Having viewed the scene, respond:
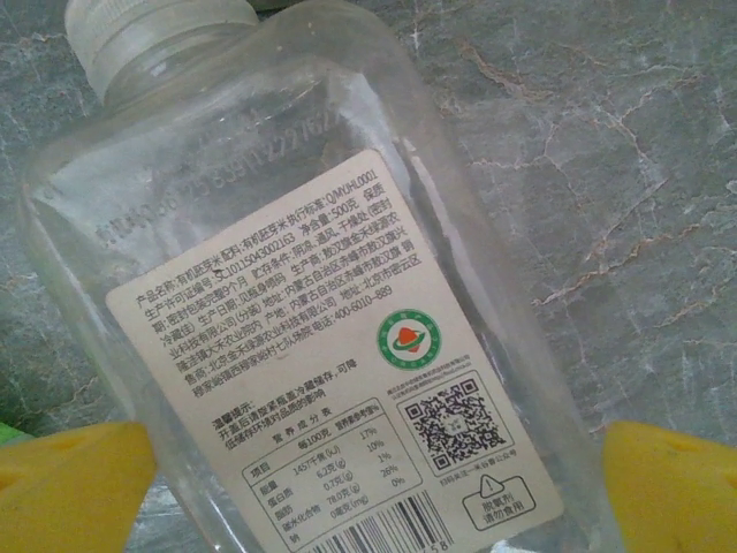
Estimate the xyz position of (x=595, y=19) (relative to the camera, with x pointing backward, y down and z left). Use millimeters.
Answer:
(-135, -77, -68)

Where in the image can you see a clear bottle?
(311,301)

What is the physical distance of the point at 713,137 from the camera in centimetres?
14.0

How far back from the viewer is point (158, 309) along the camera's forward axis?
0.084m

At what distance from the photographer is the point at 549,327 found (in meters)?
0.145

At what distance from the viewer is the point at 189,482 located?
0.293 ft

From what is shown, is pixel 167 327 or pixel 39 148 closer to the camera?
pixel 167 327

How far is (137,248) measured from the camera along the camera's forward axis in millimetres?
84

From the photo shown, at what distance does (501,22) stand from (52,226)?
0.129 metres

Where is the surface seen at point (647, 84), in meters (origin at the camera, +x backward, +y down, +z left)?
(-0.138, -0.058, -0.085)

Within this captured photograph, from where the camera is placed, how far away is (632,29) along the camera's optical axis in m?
0.136

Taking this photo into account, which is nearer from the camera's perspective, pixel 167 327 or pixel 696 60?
pixel 167 327

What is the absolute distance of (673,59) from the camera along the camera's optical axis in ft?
0.450

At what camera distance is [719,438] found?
0.152m

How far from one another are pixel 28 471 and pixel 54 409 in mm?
89

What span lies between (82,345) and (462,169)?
0.424 ft

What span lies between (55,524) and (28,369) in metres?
0.094
